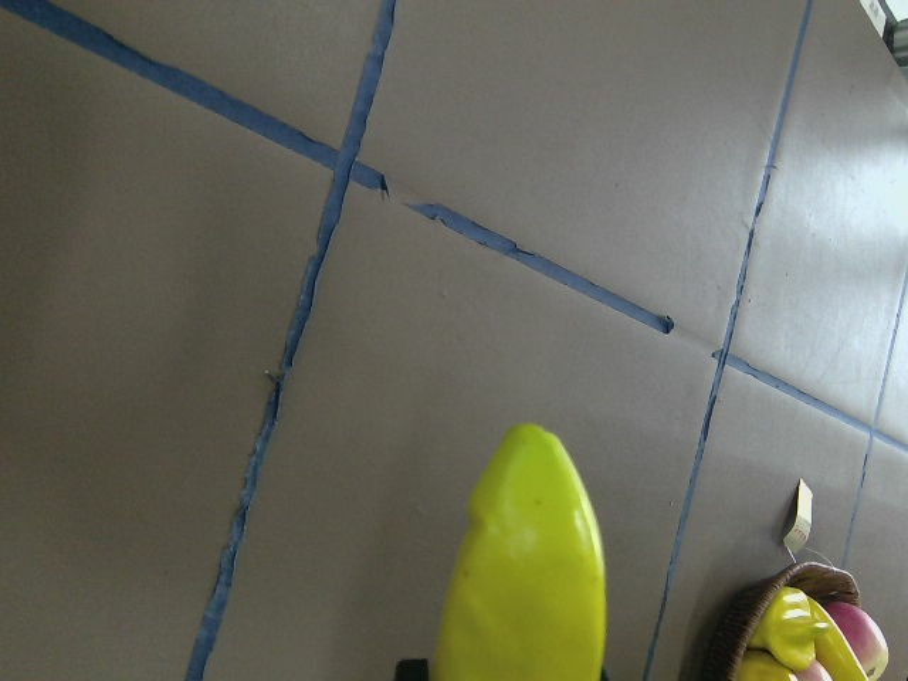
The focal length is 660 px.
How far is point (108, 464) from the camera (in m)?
0.28
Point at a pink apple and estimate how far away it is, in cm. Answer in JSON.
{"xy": [861, 632], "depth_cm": 68.4}
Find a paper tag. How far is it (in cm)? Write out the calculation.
Position in the image: (796, 538)
Endpoints: (792, 552), (809, 488)
Size in the image = sqrt((809 - 792)**2 + (552 - 488)**2) = 66 px
Physical size ~ 7.3 cm
Depth = focal length * physical size / size in the image = 660 * 7.3 / 66 = 73.0 cm
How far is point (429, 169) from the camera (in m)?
0.36
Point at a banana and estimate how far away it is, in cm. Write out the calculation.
Position in the image: (525, 609)
Endpoints: (460, 552), (602, 552)
Size in the image = 602 - 460 = 142 px
Physical size ~ 3.0 cm
Depth = focal length * physical size / size in the image = 660 * 3.0 / 142 = 13.9 cm
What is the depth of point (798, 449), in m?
0.70
